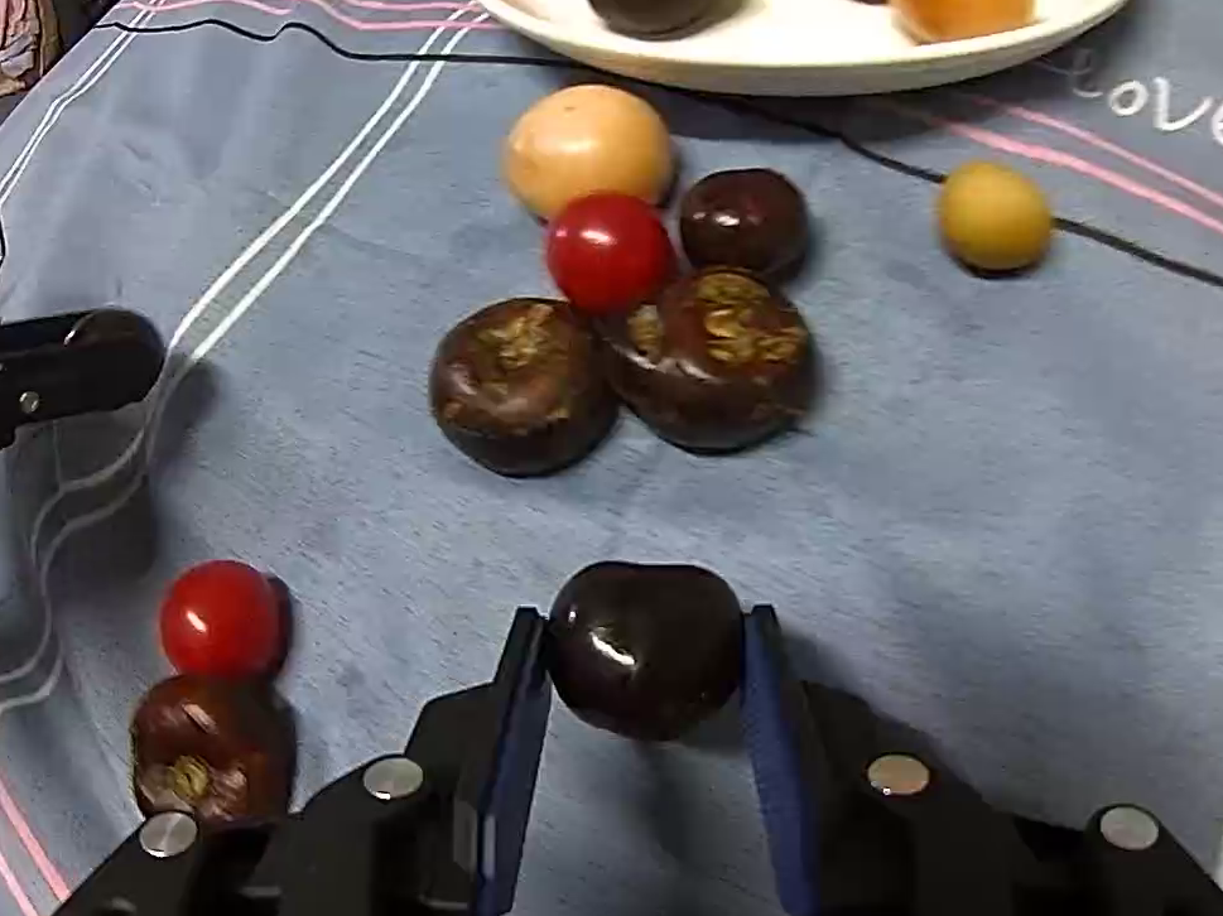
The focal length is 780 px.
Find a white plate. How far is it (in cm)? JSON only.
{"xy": [795, 34], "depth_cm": 22.0}
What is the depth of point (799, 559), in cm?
15.1
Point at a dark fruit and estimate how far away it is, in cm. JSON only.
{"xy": [641, 644], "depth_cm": 11.2}
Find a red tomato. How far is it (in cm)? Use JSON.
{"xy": [606, 245], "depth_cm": 17.2}
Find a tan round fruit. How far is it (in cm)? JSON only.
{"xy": [592, 136], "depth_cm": 18.7}
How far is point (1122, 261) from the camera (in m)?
0.16
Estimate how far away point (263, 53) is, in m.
0.30
